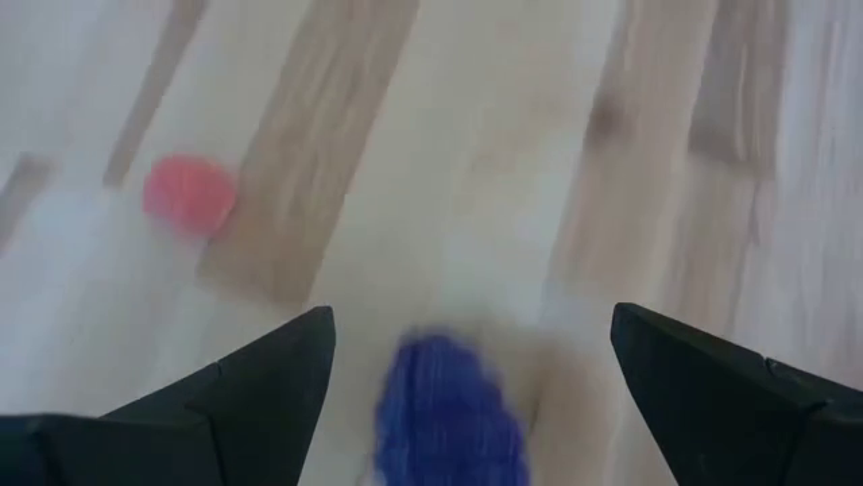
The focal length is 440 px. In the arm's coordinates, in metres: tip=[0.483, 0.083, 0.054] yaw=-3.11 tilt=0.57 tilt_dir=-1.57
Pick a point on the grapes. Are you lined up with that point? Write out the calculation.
Grapes: pixel (447, 404)
Going straight down, the gripper lands at: (455, 326)
Gap right in the picture ≈ -0.004 m
Gap up in the picture ≈ -0.029 m
Picture right, in the arm's axes = (cos(yaw), sin(yaw)) = (cos(-3.11), sin(-3.11)) = (-1.000, -0.032)
Picture up, in the arm's axes = (-sin(yaw), cos(yaw)) = (0.032, -1.000)
Move = gap right * picture right + gap up * picture up = -0.004 * (-1.000, -0.032) + (-0.029) * (0.032, -1.000) = (0.003, 0.029) m
New position = tip + move = (0.483, 0.083) + (0.003, 0.029) = (0.486, 0.112) m
Length of the move = sqrt(0.003^2 + 0.029^2) = 0.029 m
Lined up (within 0.02 m)? 0.029 >= 0.02, so no
